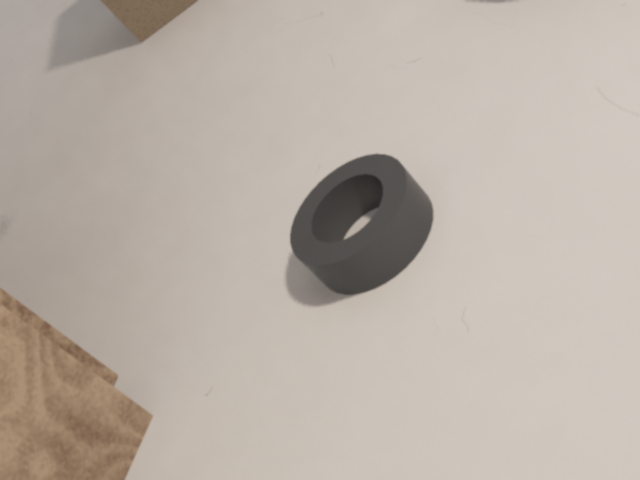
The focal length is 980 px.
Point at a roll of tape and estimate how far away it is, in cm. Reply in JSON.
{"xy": [374, 242], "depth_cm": 34.1}
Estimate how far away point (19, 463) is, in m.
0.34
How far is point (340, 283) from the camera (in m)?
0.35
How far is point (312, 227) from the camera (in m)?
0.37
